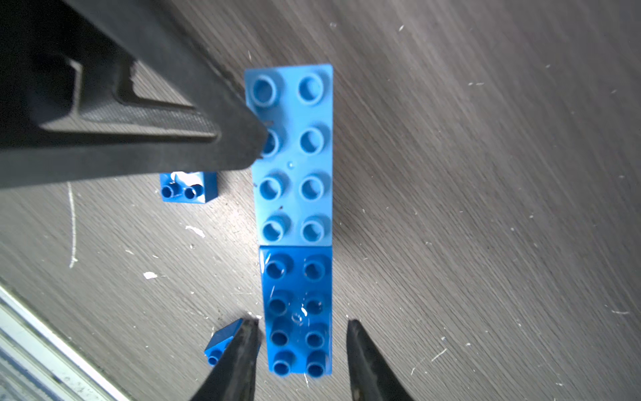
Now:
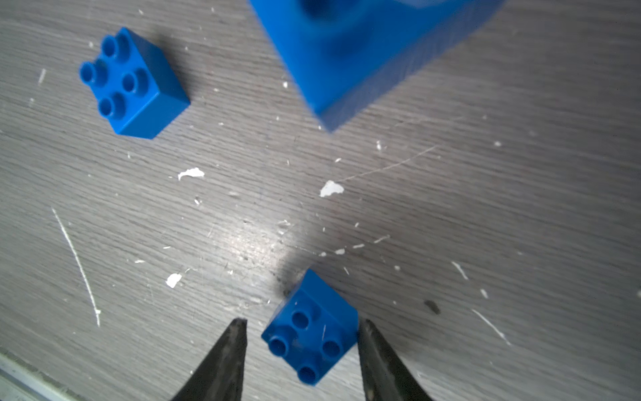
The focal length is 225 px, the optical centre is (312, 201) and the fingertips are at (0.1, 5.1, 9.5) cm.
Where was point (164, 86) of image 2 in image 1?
[207, 194]
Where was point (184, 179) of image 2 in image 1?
[190, 231]
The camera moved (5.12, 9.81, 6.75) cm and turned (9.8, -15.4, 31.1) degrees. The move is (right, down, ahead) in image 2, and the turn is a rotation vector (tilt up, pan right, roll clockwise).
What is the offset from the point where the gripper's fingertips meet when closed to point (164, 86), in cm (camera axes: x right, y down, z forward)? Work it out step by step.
Match in image 1: (207, 194)
Lens distortion: small
With the camera's turn undone = (207, 194) rotated by (-9.8, 15.4, -31.1) degrees = (290, 267)
Parallax in y = 267 - 86 = 181 px
Pixels from centre = 267 - 201 = 66 px
Depth = (focal length × move down - pixels from centre × move ahead) / parallax = (225 × 9.81 - 66 × 6.75) / 181 = (2207.25 - 445.5) / 181 = 1761.75 / 181 = 9.7 cm
Right of the camera ≈ -6.4 cm
Down from the camera ≈ -4.6 cm
From the fingertips = (right, down, depth) - fingertips = (-6.4, -4.6, 9.7) - (0.1, 5.1, 9.5) = (-6.5, -9.7, 0.2) cm
Would closing now pinch that exact spot? no
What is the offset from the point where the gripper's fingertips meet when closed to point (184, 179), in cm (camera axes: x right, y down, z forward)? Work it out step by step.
Match in image 1: (190, 231)
Lens distortion: small
With the camera's turn undone = (190, 231) rotated by (-9.8, 15.4, -31.1) degrees = (293, 308)
Parallax in y = 308 - 179 = 129 px
Pixels from centre = 308 - 201 = 107 px
Depth = (focal length × move down - pixels from centre × move ahead) / parallax = (225 × 9.81 - 107 × 6.75) / 129 = (2207.25 - 722.25) / 129 = 1485 / 129 = 11.5 cm
Right of the camera = (x - centre x) × depth / focal length = (184 - 312) × 11.5 / 225 = -6.5 cm
Down from the camera = (y - centre y) × depth / focal length = (179 - 201) × 11.5 / 225 = -1.1 cm
From the fingertips = (right, down, depth) - fingertips = (-6.5, -1.1, 11.5) - (0.1, 5.1, 9.5) = (-6.6, -6.2, 2.0) cm
Would closing now pinch that exact spot? no
